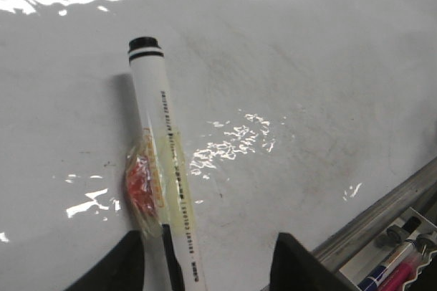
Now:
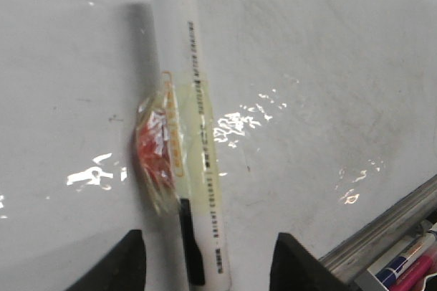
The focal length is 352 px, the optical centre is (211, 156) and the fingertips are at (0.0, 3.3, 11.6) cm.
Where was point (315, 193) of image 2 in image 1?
[281, 212]
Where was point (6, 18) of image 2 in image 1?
[24, 97]
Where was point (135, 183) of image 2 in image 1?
[126, 214]
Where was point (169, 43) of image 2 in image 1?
[148, 106]
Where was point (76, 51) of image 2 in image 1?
[77, 116]
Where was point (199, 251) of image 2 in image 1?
[179, 265]
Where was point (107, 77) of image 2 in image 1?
[101, 132]
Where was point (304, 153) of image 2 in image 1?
[268, 179]
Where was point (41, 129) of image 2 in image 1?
[53, 177]
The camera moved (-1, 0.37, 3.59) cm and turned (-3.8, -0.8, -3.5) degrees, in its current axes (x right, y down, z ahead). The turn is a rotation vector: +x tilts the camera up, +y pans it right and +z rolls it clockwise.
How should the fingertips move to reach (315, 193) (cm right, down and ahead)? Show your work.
Match in image 1: (281, 212)
Lens distortion: small
With the camera's turn undone = (281, 212) rotated by (3.8, 0.8, 3.5) degrees = (283, 193)
Disparity in x = 283 - 315 = -32 px
Pixels from centre = 283 - 211 = 72 px
Depth = (focal length * move right - pixels from centre * move ahead) / disparity = (352 * (-1) - 72 * 3.59) / (-32) = (-352 - 258.48) / (-32) = -610.48 / (-32) = 19.1 cm
Right of the camera = (x - centre x) * depth / focal length = (315 - 211) * 19.1 / 352 = 5.6 cm
Down from the camera = (y - centre y) * depth / focal length = (193 - 156) * 19.1 / 352 = 2.0 cm
Offset = (right, down, depth) - fingertips = (5.6, 2.0, 19.1) - (0.0, 3.3, 11.6) = (5.6, -1.3, 7.5) cm
Between the fingers? no
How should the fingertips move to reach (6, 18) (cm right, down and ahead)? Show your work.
Match in image 1: (24, 97)
Lens distortion: small
With the camera's turn undone = (24, 97) rotated by (3.8, 0.8, 3.5) degrees = (32, 62)
Disparity in y = 62 - 18 = 44 px
Pixels from centre = 62 - 156 = -94 px
Depth = (focal length * move down - pixels from centre * move ahead) / disparity = (352 * 0.37 - (-94) * 3.59) / 44 = (130.24 - (-337.46)) / 44 = 467.7 / 44 = 10.6 cm
Right of the camera = (x - centre x) * depth / focal length = (6 - 211) * 10.6 / 352 = -6.2 cm
Down from the camera = (y - centre y) * depth / focal length = (18 - 156) * 10.6 / 352 = -4.2 cm
Offset = (right, down, depth) - fingertips = (-6.2, -4.2, 10.6) - (0.0, 3.3, 11.6) = (-6.2, -7.5, -1.0) cm
Between the fingers? no
